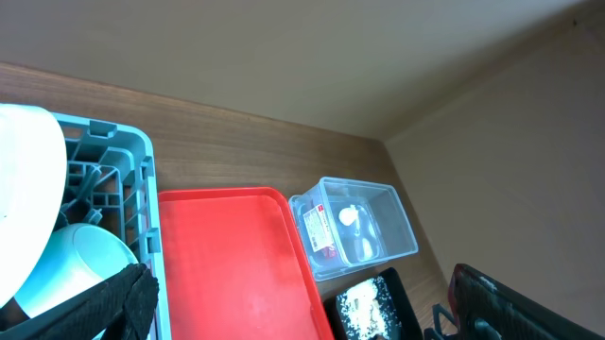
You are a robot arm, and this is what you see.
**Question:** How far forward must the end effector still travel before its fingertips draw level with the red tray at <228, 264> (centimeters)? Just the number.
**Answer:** 30.8

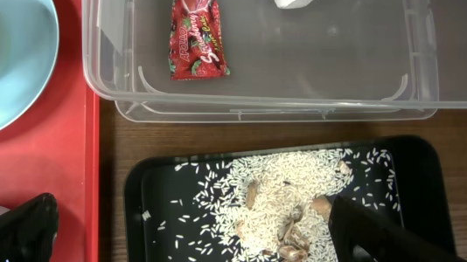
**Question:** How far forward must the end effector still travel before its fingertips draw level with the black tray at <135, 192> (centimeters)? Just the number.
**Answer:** 12.6

